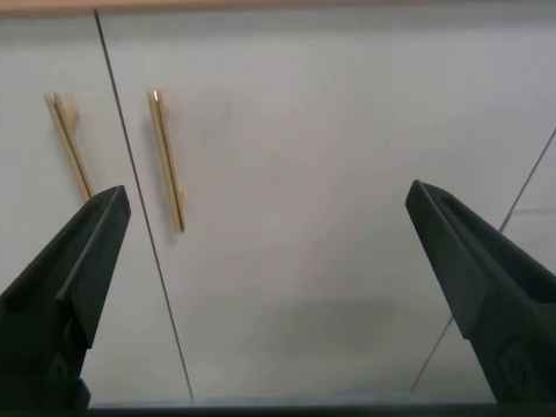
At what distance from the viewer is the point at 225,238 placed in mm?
394

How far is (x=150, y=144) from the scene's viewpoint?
12.29 inches

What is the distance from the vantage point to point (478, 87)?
0.309 meters

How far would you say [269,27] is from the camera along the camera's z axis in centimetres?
26.0

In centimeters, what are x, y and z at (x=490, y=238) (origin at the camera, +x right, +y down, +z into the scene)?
(5.5, 0.8, 10.3)

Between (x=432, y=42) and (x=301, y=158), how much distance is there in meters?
0.130

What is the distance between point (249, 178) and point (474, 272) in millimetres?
264

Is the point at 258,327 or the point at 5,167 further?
the point at 258,327

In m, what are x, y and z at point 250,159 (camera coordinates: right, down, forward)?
(-0.025, -0.043, 0.332)

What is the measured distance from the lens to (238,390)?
2.136 ft

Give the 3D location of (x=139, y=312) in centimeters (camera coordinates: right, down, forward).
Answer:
(-18.1, 13.5, 47.0)

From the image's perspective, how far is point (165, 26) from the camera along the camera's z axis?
252 millimetres

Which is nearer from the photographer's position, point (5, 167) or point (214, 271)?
point (5, 167)

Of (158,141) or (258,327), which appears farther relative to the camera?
(258,327)

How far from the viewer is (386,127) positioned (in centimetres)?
32.5

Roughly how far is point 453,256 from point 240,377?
58.3cm

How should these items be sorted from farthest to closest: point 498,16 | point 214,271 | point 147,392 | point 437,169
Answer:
1. point 147,392
2. point 214,271
3. point 437,169
4. point 498,16

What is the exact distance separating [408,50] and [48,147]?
11.78 inches

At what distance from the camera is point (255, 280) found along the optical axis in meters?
0.445

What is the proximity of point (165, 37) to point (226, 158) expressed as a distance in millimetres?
110

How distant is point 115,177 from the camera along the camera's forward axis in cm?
33.1

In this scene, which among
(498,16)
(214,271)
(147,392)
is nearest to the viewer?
(498,16)

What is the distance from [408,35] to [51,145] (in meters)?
0.295
